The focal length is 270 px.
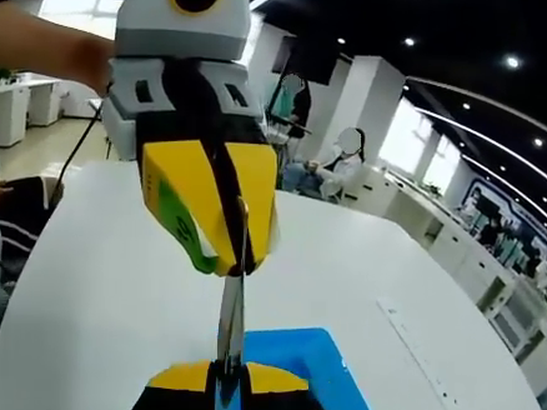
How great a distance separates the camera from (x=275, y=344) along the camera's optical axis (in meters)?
0.240

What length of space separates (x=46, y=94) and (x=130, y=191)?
377.8 centimetres

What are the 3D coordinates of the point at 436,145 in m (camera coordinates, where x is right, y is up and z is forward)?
(3.790, 1.484, 5.172)

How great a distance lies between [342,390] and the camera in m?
0.211

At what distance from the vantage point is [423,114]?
187.83 inches

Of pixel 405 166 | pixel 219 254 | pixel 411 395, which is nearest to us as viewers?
pixel 219 254

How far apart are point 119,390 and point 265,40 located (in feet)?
15.114

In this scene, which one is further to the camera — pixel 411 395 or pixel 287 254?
pixel 287 254

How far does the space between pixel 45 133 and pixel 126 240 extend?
3.624 m

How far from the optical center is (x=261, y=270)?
0.406 m

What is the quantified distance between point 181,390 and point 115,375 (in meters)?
0.166

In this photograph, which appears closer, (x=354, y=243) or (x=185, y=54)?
(x=185, y=54)

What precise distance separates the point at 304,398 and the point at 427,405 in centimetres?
36.4

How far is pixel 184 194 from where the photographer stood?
84 mm

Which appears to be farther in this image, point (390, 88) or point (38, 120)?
point (390, 88)

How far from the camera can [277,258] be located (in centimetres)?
45.9

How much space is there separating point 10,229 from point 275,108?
1726 millimetres

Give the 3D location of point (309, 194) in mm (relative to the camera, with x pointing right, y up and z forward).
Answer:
(312, 96, 2302)

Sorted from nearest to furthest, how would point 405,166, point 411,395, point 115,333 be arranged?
point 115,333, point 411,395, point 405,166

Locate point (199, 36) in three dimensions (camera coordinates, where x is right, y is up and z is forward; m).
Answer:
(-0.037, 0.098, 0.125)

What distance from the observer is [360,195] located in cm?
379.4

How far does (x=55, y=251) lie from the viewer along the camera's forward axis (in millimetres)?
254

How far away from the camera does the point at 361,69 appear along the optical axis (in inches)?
152.02
